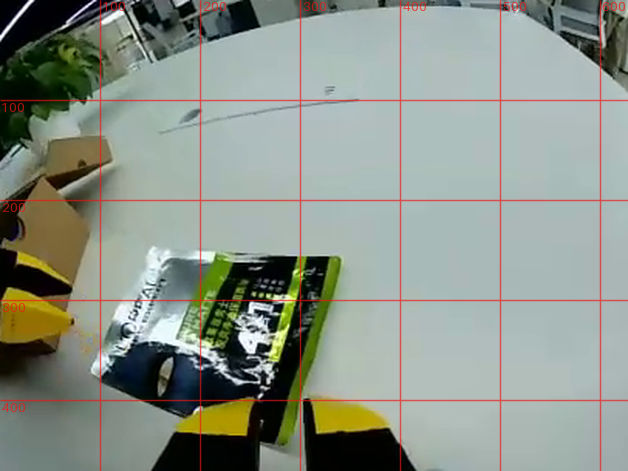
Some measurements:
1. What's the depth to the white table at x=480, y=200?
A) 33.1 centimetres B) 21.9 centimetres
B)
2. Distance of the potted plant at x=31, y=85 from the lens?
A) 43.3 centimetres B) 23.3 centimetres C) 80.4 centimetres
A)
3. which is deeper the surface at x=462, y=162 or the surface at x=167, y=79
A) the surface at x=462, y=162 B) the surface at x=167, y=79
B)
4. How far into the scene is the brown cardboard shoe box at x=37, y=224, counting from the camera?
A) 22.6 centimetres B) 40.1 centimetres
A)
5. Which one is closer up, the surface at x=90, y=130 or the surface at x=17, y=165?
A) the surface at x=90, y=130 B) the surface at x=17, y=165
A)
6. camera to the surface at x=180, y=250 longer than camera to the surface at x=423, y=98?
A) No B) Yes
A)
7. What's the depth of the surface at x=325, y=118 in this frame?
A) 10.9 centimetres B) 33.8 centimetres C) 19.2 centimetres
B)
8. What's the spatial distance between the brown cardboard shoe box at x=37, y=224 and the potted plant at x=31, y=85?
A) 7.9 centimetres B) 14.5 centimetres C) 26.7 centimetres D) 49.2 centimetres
D)
